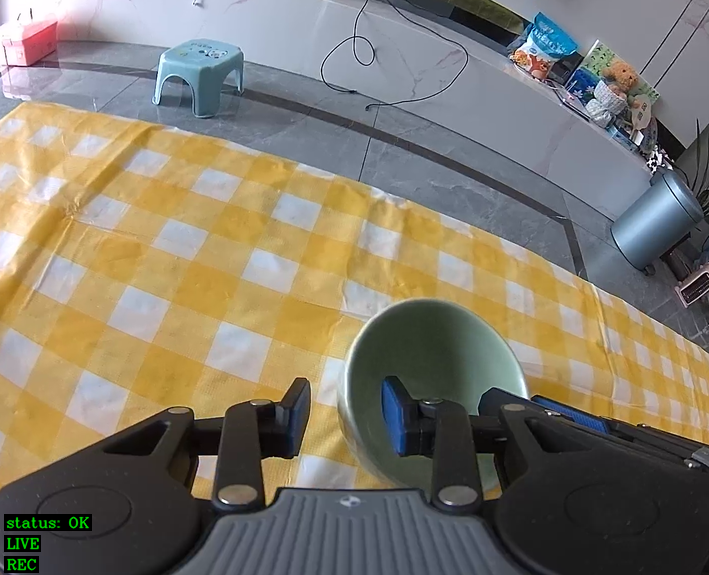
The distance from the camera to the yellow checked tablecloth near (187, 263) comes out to 21.6 centimetres.
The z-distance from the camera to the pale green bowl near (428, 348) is 18.4 centimetres.
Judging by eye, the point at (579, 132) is 113.7 centimetres from the camera.
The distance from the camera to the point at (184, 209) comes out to 23.6 centimetres.
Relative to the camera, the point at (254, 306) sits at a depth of 21.5 centimetres.
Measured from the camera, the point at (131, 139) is 25.6 centimetres away.
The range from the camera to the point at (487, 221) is 103.4 centimetres.
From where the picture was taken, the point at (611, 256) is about 123.4 centimetres away.
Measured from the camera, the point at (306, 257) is 24.6 centimetres away.
